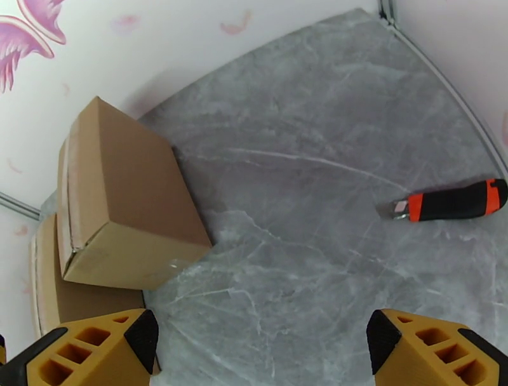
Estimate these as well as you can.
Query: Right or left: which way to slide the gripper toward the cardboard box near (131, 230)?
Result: Left.
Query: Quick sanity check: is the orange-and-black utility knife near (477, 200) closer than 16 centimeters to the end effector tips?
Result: No.
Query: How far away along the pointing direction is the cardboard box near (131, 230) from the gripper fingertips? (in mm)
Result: 133 millimeters.
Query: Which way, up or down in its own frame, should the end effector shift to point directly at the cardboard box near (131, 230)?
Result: Down.
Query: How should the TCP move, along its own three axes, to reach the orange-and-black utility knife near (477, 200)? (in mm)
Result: Right: 241 millimeters, down: 25 millimeters and forward: 136 millimeters.
